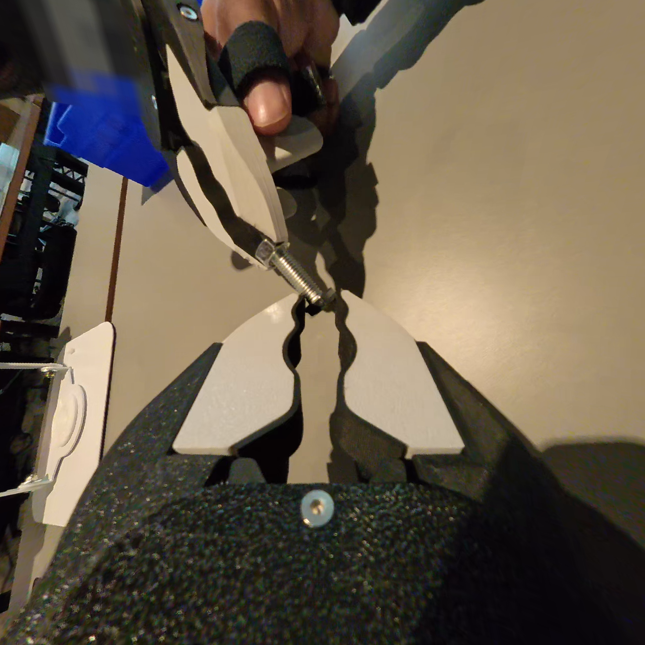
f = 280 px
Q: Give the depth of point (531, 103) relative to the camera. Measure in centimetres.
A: 14.7
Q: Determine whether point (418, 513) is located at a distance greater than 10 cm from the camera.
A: No.
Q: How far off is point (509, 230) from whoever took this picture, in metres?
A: 0.140
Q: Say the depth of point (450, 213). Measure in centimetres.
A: 15.8
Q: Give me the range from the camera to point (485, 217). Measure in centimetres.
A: 14.7
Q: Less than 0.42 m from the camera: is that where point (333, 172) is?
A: Yes.
